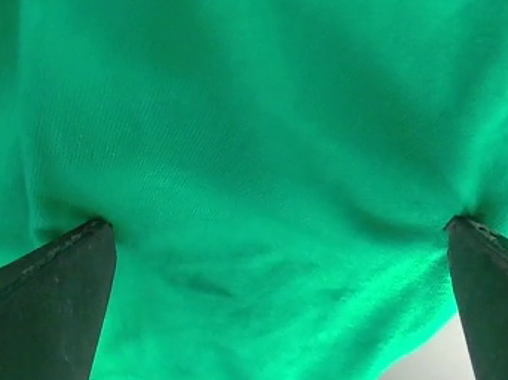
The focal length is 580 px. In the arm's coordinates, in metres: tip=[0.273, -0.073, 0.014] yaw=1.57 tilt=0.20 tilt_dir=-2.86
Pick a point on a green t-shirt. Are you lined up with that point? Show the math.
Green t-shirt: pixel (279, 36)
Where the gripper would land: (280, 234)
Offset right in the image ~ 0.001 m
Offset up in the image ~ 0.057 m
Image right, in the arm's axes = (cos(yaw), sin(yaw)) = (cos(1.57), sin(1.57)) = (0.001, 1.000)
Image up, in the arm's axes = (-sin(yaw), cos(yaw)) = (-1.000, 0.001)
Move = offset right * image right + offset up * image up = 0.001 * (0.001, 1.000) + 0.057 * (-1.000, 0.001) = (-0.057, 0.001) m
Target = tip + move = (0.273, -0.073) + (-0.057, 0.001) = (0.216, -0.072) m
Distance to move = sqrt((-0.057)**2 + 0.001**2) = 0.057 m
Lined up (within 0.02 m)? 0.057 >= 0.02, so no
